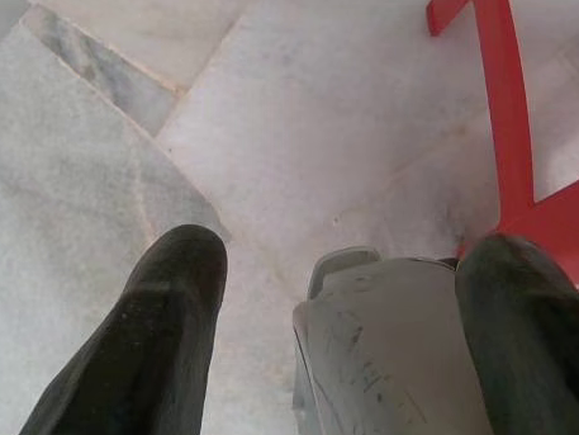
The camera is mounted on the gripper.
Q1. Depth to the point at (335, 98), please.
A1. Roughly 55.8 centimetres.

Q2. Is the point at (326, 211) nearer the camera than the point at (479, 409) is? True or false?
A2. false

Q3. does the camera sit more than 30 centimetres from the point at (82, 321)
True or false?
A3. true

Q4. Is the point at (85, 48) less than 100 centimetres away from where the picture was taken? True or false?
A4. true

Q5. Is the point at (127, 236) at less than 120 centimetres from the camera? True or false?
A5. true

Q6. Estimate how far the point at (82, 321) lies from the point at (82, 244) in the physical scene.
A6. I'd say 7.9 centimetres.

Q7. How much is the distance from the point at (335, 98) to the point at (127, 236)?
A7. 26.1 centimetres or so.

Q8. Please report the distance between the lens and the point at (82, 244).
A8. The depth is 53.8 centimetres.

